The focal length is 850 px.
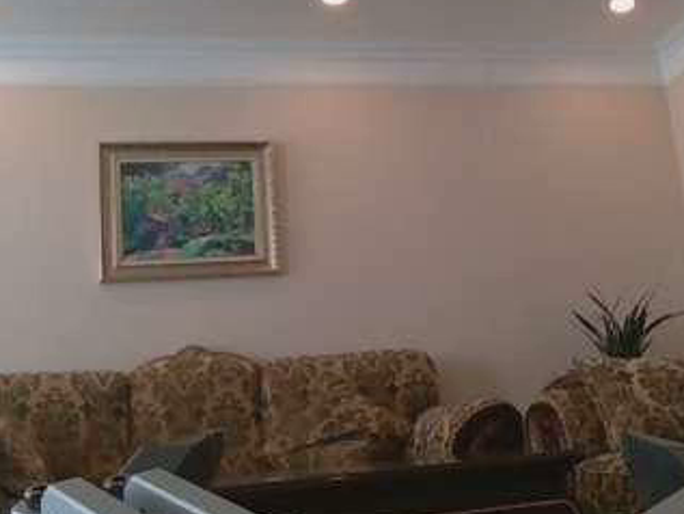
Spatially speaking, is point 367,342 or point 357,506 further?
point 367,342

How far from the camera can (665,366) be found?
2.675 meters

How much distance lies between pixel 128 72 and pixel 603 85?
2.430m

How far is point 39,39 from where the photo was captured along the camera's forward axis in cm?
386.2

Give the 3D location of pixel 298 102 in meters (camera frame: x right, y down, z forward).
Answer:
(-0.207, -0.746, 4.086)

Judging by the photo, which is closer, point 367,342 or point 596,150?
point 367,342

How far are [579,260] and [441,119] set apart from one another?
3.221ft

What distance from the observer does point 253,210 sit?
3.899 meters

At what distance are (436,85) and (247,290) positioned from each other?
1.425 meters

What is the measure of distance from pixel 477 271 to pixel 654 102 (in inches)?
56.53

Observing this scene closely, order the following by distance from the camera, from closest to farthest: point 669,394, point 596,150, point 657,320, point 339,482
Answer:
point 339,482 < point 669,394 < point 657,320 < point 596,150

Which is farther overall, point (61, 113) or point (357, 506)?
point (61, 113)

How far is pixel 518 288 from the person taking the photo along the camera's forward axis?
4056mm

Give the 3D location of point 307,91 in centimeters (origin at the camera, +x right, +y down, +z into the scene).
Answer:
(-16.6, -80.2, 410.5)

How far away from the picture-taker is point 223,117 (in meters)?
3.999

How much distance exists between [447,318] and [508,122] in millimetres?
1084

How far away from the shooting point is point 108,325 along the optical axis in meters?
3.681

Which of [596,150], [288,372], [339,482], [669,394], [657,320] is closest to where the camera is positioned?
[339,482]

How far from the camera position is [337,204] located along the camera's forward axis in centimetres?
399.7

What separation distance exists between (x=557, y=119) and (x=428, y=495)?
3025mm

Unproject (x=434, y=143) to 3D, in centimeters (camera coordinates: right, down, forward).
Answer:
(45.9, -56.2, 416.4)

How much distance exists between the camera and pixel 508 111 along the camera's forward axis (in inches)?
168.66

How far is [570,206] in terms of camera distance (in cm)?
421.7
